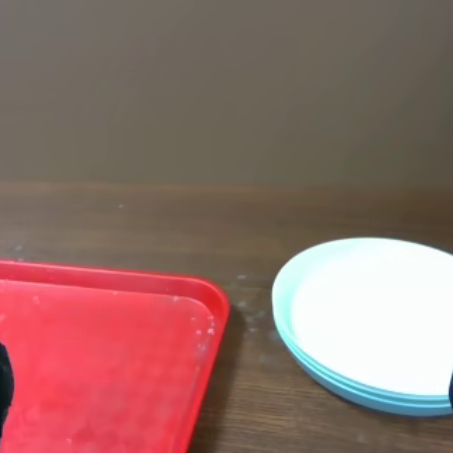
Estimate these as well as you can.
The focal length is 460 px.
the tray @ (109, 333) left/right from fingers - 10.2 cm left.
gripper advance to level with the white plate @ (384, 304) - 25.2 cm.
end effector to the tray @ (109, 333) axial - 22.4 cm.
required lateral move for the white plate @ (384, 304) - Right.
